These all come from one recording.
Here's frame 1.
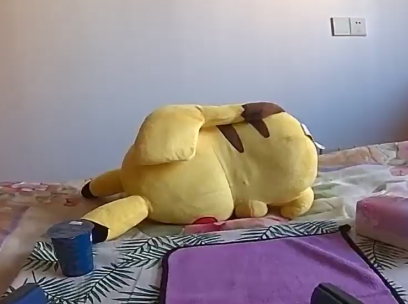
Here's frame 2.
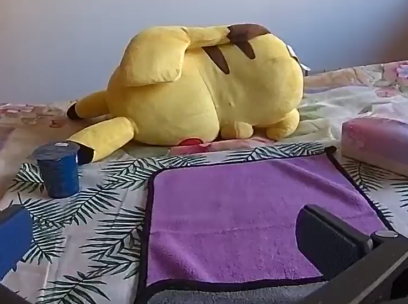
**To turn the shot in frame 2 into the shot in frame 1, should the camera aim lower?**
No.

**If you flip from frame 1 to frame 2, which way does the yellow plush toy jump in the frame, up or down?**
Up.

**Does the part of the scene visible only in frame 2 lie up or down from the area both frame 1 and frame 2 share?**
Down.

